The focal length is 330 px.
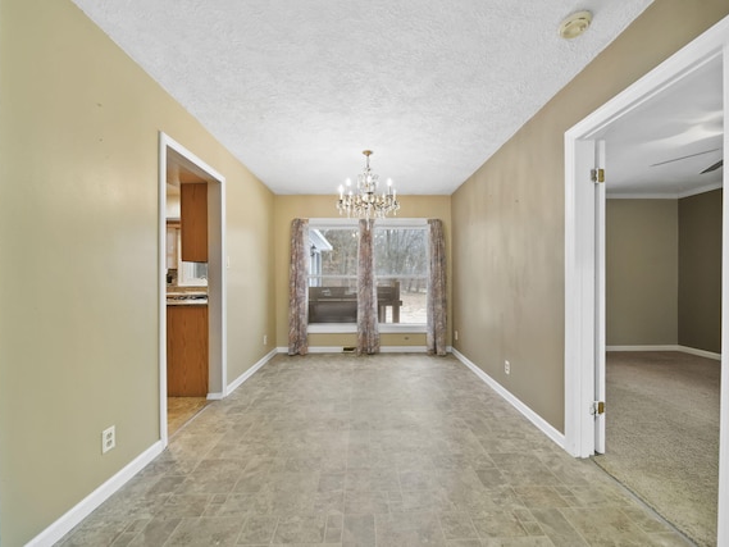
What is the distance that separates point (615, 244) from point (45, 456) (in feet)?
23.3

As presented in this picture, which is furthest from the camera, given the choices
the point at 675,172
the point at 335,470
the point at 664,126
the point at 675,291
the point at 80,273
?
the point at 675,291

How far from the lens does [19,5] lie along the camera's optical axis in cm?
145

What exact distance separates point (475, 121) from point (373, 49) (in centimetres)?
132

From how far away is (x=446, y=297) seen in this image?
5.51 meters

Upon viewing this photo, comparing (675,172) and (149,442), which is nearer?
(149,442)

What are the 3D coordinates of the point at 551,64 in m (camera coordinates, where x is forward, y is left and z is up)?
(2.12, -1.22, 1.36)

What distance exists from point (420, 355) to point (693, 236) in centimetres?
486

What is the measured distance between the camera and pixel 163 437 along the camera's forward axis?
2.41 metres

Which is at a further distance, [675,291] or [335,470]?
[675,291]

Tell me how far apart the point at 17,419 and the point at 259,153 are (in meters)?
3.03

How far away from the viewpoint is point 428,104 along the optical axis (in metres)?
2.63

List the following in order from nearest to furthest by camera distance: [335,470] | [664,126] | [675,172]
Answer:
[335,470] < [664,126] < [675,172]

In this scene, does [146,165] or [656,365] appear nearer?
[146,165]

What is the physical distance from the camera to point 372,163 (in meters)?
4.02

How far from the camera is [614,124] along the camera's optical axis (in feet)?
6.60

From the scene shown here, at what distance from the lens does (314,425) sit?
2.81 metres

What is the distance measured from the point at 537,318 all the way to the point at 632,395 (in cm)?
173

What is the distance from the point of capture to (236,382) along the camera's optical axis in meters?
3.82

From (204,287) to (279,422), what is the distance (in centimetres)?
325

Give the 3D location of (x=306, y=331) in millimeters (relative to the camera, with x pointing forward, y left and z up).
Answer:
(5517, 959, -965)

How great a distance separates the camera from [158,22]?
1804mm

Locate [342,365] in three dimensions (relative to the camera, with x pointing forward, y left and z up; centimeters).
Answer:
(479, 31, -134)
